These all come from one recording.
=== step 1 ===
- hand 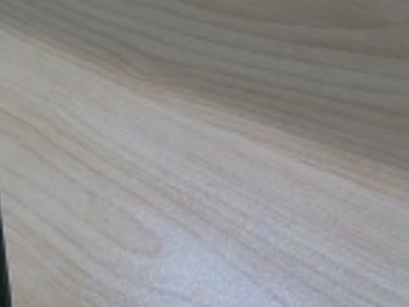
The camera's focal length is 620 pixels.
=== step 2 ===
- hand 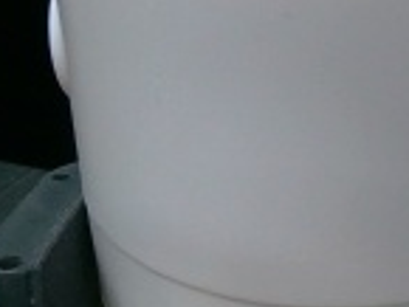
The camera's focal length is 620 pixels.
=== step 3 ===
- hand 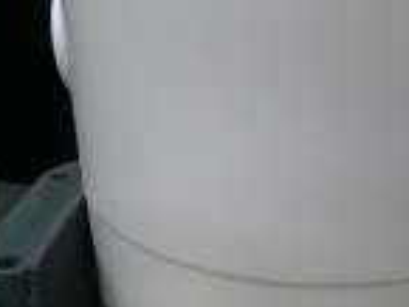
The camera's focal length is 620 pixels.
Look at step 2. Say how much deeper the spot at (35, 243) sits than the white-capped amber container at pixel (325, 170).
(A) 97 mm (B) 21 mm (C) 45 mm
(B)
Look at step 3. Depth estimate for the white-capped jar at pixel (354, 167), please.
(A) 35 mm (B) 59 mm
(B)
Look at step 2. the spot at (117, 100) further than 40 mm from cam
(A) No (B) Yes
(B)
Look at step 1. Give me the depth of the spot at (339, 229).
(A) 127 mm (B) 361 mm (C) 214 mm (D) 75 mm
(C)
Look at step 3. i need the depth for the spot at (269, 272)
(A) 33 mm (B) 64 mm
(B)
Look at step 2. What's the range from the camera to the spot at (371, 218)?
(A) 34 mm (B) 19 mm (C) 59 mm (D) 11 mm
(C)
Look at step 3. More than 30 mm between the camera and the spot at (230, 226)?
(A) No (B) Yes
(B)
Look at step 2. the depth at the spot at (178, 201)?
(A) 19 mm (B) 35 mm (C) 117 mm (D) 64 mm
(D)
